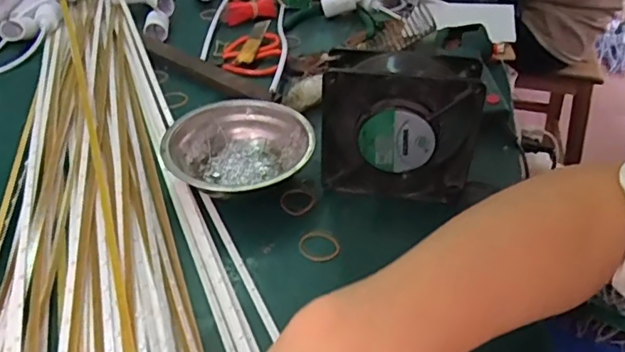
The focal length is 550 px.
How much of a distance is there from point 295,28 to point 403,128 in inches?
15.01

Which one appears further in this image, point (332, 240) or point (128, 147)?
point (128, 147)

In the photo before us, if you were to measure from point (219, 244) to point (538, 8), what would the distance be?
0.915 m

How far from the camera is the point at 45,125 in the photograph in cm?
52.4

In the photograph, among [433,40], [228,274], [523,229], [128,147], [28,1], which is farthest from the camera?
[28,1]

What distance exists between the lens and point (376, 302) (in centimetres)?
25.8

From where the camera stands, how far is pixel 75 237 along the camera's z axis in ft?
1.407

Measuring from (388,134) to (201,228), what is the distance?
0.166 metres

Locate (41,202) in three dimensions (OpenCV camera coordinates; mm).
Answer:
(-218, 22, 447)

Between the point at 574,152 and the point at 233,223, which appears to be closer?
the point at 233,223

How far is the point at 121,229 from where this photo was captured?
435mm

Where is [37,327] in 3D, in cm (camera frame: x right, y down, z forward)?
(-17.6, 9.7, 35.5)

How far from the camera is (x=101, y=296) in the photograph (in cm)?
39.0

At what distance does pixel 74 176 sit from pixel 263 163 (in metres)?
0.164

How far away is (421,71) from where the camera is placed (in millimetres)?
406

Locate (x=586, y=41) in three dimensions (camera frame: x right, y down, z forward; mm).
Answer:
(583, -286, 1182)

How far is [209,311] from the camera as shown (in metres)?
0.384

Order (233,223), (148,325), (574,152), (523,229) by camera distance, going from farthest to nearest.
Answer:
(574,152) > (233,223) > (148,325) > (523,229)

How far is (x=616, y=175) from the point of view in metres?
0.320

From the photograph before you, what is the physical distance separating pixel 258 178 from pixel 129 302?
158mm

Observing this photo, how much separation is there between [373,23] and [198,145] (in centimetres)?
34.9

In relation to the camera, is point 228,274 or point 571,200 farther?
point 228,274

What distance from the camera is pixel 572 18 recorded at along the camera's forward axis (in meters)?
1.127
